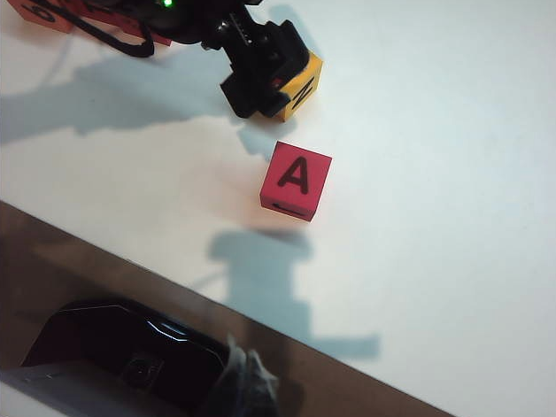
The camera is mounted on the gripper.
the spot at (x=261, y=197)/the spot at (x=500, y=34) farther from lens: the spot at (x=500, y=34)
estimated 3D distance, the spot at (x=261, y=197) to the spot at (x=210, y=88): 14.0 cm
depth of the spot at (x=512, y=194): 39.6 cm
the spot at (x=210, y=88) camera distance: 41.3 cm
